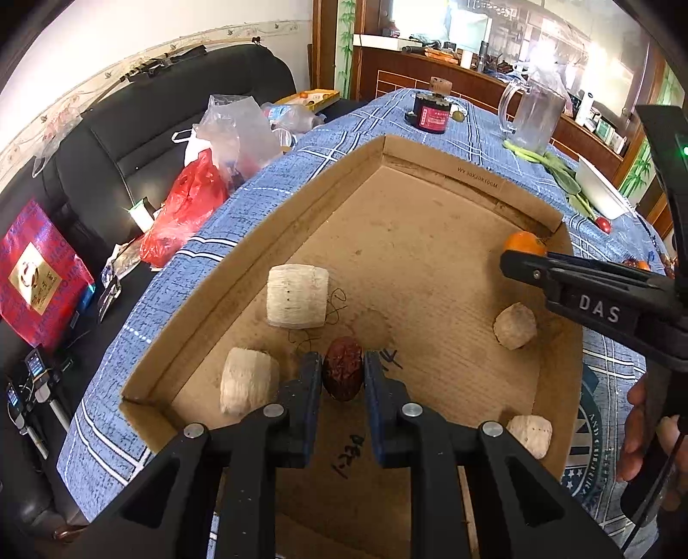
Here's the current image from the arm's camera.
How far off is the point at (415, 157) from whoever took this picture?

about 23.3 centimetres

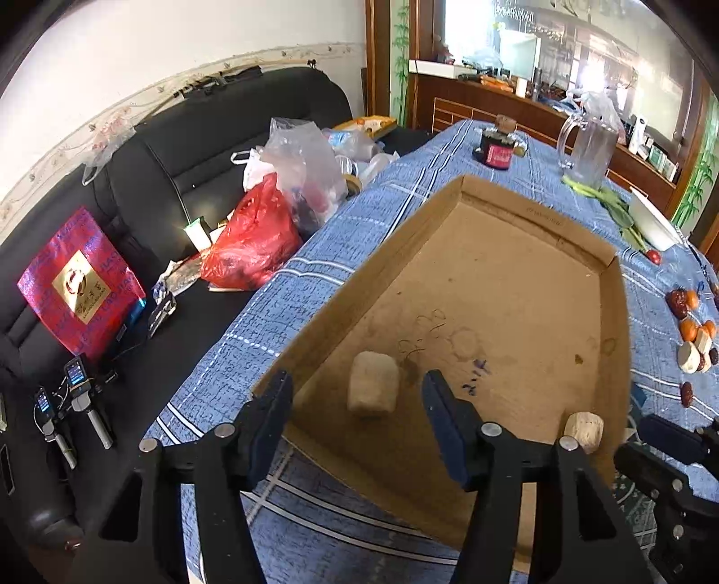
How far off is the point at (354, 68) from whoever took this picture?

about 112.1 centimetres

